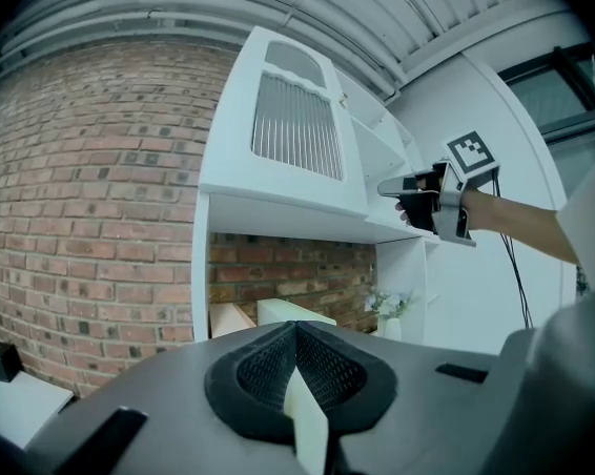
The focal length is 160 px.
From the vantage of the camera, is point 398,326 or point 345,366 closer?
point 345,366

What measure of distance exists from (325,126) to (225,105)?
0.213 metres

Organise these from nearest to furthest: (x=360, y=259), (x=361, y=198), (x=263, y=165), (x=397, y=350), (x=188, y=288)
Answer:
(x=397, y=350)
(x=263, y=165)
(x=361, y=198)
(x=188, y=288)
(x=360, y=259)

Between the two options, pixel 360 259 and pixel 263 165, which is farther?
pixel 360 259

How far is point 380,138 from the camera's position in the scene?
0.469 meters

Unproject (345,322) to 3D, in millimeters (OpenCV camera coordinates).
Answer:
(220, 386, 657)

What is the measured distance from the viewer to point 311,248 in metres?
0.619

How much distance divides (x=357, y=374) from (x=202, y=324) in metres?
0.173

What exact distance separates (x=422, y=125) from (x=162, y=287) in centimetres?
183.4

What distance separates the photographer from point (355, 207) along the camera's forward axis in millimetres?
291

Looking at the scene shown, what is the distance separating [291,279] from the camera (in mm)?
554

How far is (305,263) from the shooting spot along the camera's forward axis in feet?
1.951

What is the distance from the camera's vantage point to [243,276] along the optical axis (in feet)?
1.543

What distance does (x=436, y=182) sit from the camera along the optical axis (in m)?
0.183

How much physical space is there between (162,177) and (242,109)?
0.376m

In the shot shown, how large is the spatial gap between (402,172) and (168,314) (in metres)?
0.981

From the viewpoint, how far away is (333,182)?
0.892ft

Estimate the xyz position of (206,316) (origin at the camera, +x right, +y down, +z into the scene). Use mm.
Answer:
(-107, 93, 159)

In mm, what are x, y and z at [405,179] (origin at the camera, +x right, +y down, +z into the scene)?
(169, -93, 216)

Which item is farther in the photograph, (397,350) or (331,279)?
(331,279)

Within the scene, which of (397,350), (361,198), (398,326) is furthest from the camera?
(398,326)

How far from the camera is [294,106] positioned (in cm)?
27.5

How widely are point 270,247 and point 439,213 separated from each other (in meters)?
0.462
